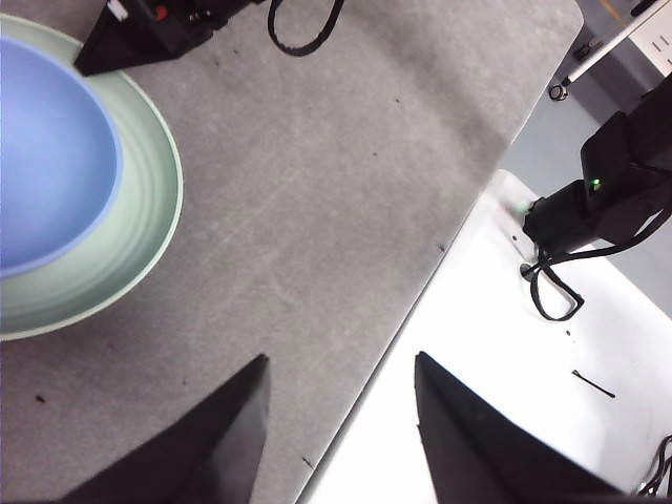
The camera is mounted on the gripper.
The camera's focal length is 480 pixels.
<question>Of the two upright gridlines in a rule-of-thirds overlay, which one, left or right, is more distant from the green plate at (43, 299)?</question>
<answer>right</answer>
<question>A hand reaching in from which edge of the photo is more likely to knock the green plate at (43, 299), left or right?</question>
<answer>left</answer>
